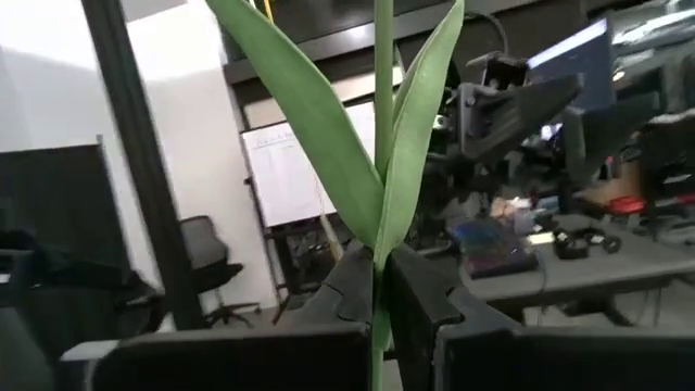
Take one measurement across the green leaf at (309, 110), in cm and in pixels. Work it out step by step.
Actual span ≈ 1.5 cm
Endpoints: (290, 123), (334, 96)
Span in the image = √((334 − 290)² + (123 − 96)²) = 52 px
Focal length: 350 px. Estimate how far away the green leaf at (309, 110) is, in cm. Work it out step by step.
Distance = focal length × actual span ÷ span in the image = 350 × 1.5 ÷ 52 = 10.1 cm
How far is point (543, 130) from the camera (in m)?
0.261
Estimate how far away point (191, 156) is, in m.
3.238
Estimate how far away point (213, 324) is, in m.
3.272
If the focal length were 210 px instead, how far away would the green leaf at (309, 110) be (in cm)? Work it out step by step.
Distance = focal length × actual span ÷ span in the image = 210 × 1.5 ÷ 52 = 6.1 cm
